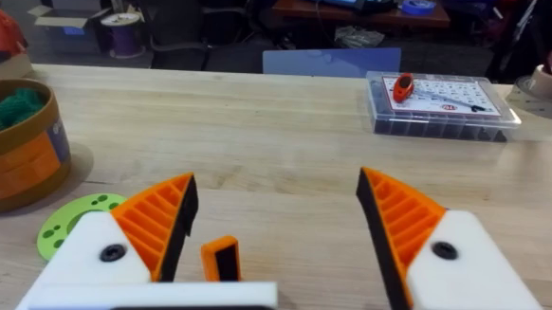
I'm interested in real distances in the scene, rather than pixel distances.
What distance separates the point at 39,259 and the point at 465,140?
0.530 metres

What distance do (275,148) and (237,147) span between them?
0.052 m

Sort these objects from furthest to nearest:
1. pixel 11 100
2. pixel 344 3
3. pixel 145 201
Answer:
1. pixel 344 3
2. pixel 11 100
3. pixel 145 201

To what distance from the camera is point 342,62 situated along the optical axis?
4.960 ft

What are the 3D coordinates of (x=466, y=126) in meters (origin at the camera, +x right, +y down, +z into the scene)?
(0.260, -0.039, 0.477)

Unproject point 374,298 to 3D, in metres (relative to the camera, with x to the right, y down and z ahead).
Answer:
(0.085, 0.125, 0.304)

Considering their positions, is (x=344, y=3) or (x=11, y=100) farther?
(x=344, y=3)

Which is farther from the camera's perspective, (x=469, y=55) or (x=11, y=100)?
(x=469, y=55)

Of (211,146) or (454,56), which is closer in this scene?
(211,146)

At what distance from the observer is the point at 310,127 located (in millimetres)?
513

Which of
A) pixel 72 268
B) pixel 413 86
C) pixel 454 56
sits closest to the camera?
pixel 72 268

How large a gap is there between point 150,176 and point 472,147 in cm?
42.9

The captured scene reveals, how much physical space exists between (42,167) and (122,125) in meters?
0.153

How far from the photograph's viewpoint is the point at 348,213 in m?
0.381

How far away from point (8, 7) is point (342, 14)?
3.342 meters

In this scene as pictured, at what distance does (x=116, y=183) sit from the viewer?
1.351 feet

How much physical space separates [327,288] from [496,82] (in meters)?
2.451

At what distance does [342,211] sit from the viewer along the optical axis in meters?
0.382

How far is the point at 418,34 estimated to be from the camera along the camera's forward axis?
3.187 m

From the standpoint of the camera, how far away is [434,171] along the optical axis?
0.440 m

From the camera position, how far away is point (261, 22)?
7.168ft

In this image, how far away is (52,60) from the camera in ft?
8.585

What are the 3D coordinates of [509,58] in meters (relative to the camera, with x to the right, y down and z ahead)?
(1.455, -0.604, 2.163)
